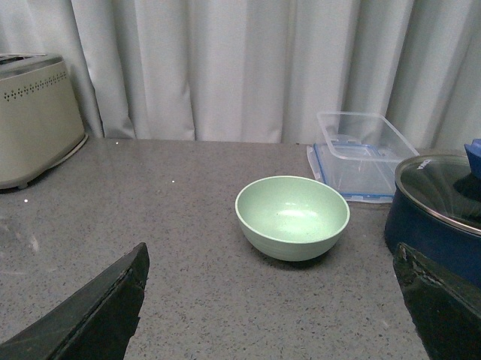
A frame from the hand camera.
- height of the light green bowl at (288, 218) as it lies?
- 5.7 centimetres
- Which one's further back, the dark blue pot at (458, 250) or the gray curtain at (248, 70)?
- the gray curtain
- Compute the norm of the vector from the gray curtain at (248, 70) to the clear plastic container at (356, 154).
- 27.5 centimetres
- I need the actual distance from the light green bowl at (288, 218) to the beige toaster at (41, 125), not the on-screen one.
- 46.3 centimetres
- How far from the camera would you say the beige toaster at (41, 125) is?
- 53.0 centimetres
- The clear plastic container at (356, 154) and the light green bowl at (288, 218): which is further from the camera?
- the clear plastic container
